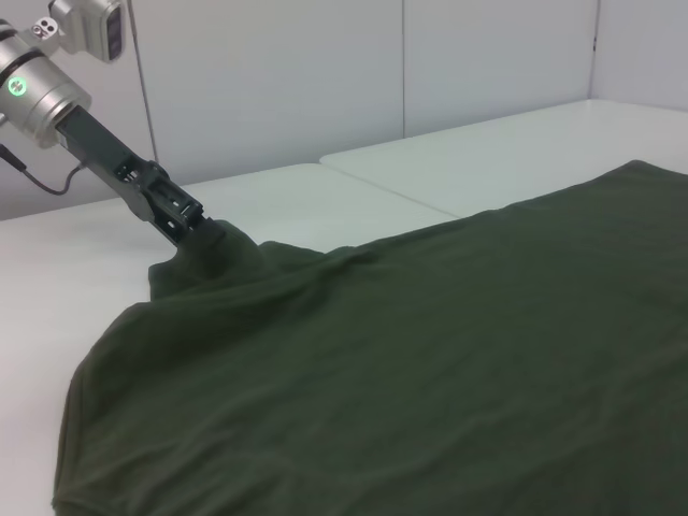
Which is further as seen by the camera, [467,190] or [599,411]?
[467,190]

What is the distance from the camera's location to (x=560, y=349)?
16.88 inches

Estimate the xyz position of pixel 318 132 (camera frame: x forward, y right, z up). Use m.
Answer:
(0.960, -0.047, 0.187)

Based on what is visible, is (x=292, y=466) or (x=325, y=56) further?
(x=325, y=56)

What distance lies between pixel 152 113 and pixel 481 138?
1.572 ft

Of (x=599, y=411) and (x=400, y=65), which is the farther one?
(x=400, y=65)

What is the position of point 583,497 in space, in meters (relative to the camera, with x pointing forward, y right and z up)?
(0.309, 0.109, -0.112)

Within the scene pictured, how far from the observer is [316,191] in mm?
785

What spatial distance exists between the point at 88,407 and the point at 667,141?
0.83 metres

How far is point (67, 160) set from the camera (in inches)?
31.41

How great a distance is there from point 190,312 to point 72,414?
0.11 metres

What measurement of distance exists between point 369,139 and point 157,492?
75.9cm

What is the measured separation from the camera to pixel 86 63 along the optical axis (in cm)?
77.3

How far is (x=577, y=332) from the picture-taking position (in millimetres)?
448

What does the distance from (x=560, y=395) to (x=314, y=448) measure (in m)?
0.15

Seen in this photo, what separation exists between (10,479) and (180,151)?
22.76 inches

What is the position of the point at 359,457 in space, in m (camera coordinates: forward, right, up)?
(0.341, 0.005, -0.103)

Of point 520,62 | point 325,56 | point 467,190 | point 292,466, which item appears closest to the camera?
point 292,466

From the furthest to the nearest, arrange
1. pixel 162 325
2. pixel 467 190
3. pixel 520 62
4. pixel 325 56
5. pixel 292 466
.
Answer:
pixel 520 62 → pixel 325 56 → pixel 467 190 → pixel 162 325 → pixel 292 466

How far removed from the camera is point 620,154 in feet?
2.86

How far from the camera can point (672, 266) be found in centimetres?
54.0

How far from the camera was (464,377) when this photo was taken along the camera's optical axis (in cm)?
40.3

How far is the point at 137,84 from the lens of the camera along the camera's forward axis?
80.9 centimetres
